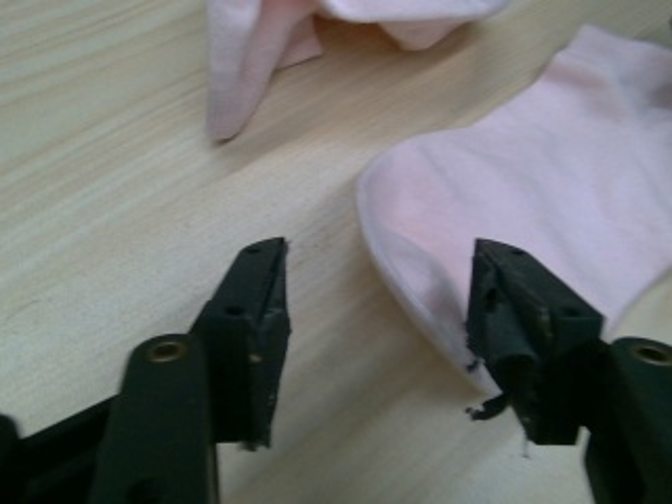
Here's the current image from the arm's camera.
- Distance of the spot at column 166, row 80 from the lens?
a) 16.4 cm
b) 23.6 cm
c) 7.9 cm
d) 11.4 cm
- a
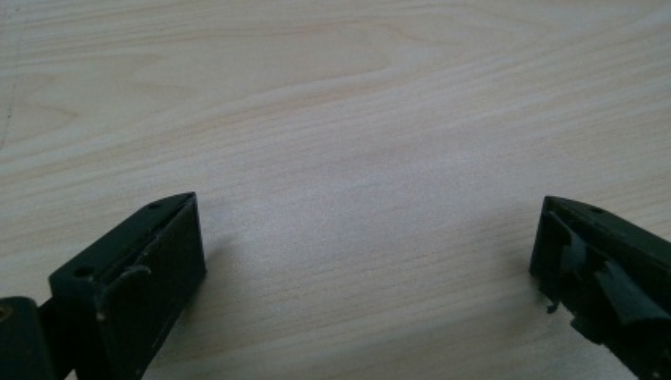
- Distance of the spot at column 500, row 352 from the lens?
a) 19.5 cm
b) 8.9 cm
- b
